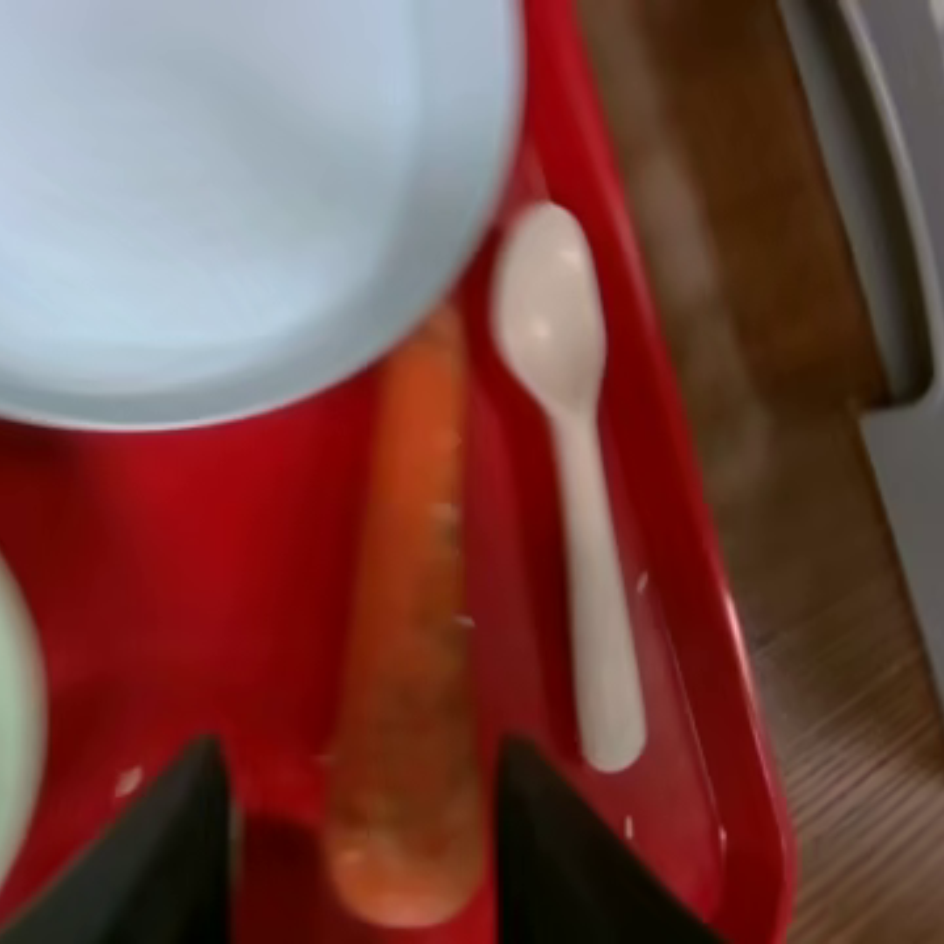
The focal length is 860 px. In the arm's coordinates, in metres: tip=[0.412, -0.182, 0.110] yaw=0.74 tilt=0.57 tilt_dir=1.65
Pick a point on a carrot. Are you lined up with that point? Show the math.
Carrot: pixel (405, 787)
Spot straight below the gripper: (183, 608)
Gap right in the image ≈ 0.045 m
Gap up in the image ≈ -0.038 m
Image right, in the arm's axes = (cos(yaw), sin(yaw)) = (cos(0.74), sin(0.74)) = (0.738, 0.674)
Image up, in the arm's axes = (-sin(yaw), cos(yaw)) = (-0.674, 0.738)
Move = gap right × image right + gap up × image up = 0.045 × (0.738, 0.674) + (-0.038) × (-0.674, 0.738) = (0.059, 0.002) m
New position = tip + move = (0.412, -0.182) + (0.059, 0.002) = (0.471, -0.180) m
Distance to move = √(0.059² + 0.002²) = 0.059 m
Lined up (within 0.02 m)? 0.059 ≥ 0.02, so no
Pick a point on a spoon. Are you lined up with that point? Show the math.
Spoon: pixel (544, 318)
Spot straight below the gripper: (183, 608)
Gap right in the image ≈ 0.096 m
Gap up in the image ≈ 0.075 m
Image right, in the arm's axes = (cos(yaw), sin(yaw)) = (cos(0.74), sin(0.74)) = (0.738, 0.674)
Image up, in the arm's axes = (-sin(yaw), cos(yaw)) = (-0.674, 0.738)
Move = gap right × image right + gap up × image up = 0.096 × (0.738, 0.674) + 0.075 × (-0.674, 0.738) = (0.020, 0.120) m
New position = tip + move = (0.412, -0.182) + (0.020, 0.120) = (0.432, -0.062) m
Distance to move = √(0.020² + 0.120²) = 0.122 m
Lined up (within 0.02 m)? 0.122 ≥ 0.02, so no
